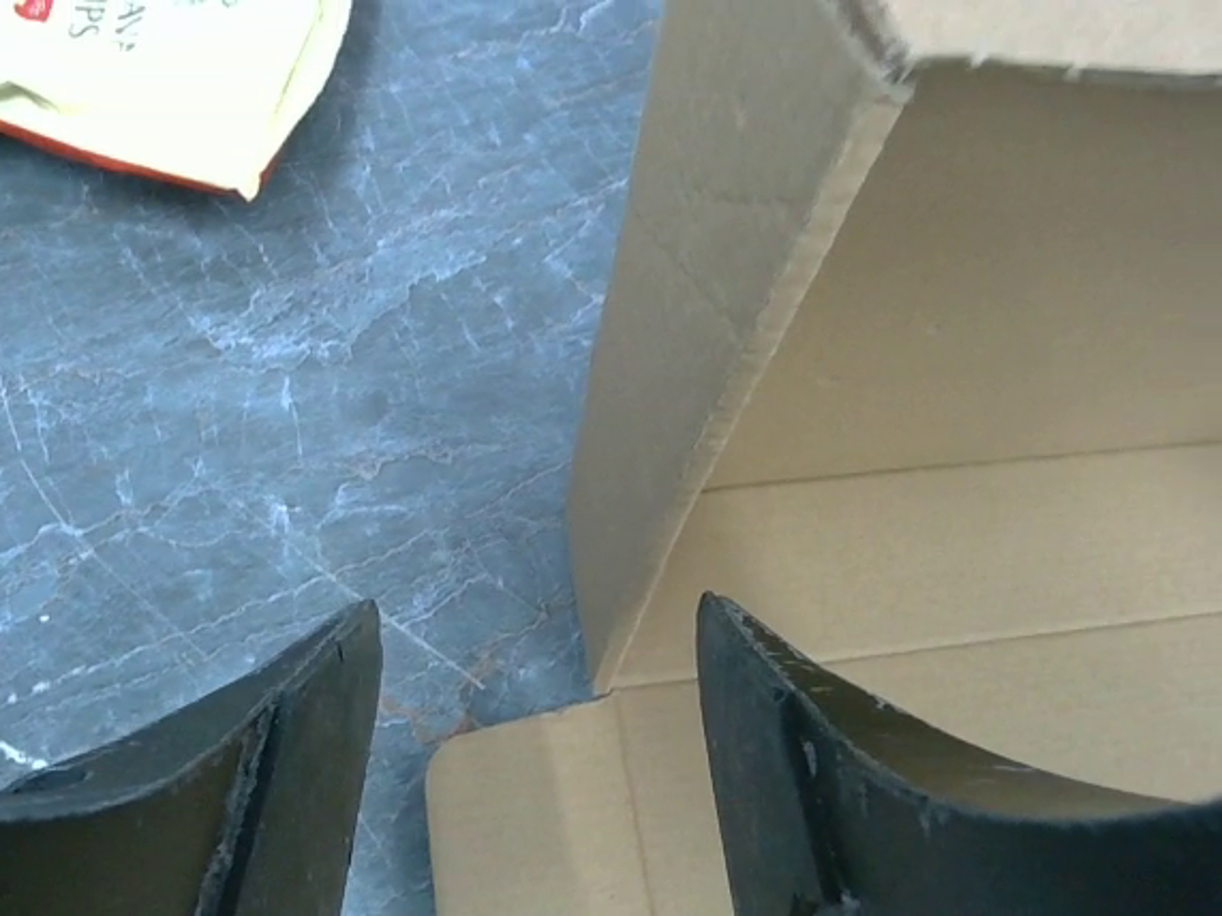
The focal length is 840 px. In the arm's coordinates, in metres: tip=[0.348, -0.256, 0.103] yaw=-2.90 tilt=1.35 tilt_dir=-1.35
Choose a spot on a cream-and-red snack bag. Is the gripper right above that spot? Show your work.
Cream-and-red snack bag: at (182, 90)
Going straight down, the gripper lands at: (505, 737)
Gap right in the picture ≈ -0.113 m
Gap up in the picture ≈ 0.198 m
Picture right, in the arm's axes = (cos(yaw), sin(yaw)) = (cos(-2.90), sin(-2.90)) = (-0.971, -0.239)
Picture up, in the arm's axes = (-sin(yaw), cos(yaw)) = (0.239, -0.971)
Move = gap right × picture right + gap up × picture up = -0.113 × (-0.971, -0.239) + 0.198 × (0.239, -0.971) = (0.157, -0.165) m
New position = tip + move = (0.348, -0.256) + (0.157, -0.165) = (0.505, -0.421) m
Distance to move = √(0.157² + (-0.165)²) = 0.228 m
Lined up (within 0.02 m)? 0.228 ≥ 0.02, so no
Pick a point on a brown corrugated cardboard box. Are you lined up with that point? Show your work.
Brown corrugated cardboard box: at (906, 411)
Going straight down, the gripper lands at: (505, 737)
Gap right in the picture ≈ 0.108 m
Gap up in the picture ≈ 0.082 m
Picture right, in the arm's axes = (cos(yaw), sin(yaw)) = (cos(-2.90), sin(-2.90)) = (-0.971, -0.239)
Picture up, in the arm's axes = (-sin(yaw), cos(yaw)) = (0.239, -0.971)
Move = gap right × picture right + gap up × picture up = 0.108 × (-0.971, -0.239) + 0.082 × (0.239, -0.971) = (-0.085, -0.105) m
New position = tip + move = (0.348, -0.256) + (-0.085, -0.105) = (0.263, -0.361) m
Distance to move = √((-0.085)² + (-0.105)²) = 0.135 m
Lined up (within 0.02 m)? 0.135 ≥ 0.02, so no
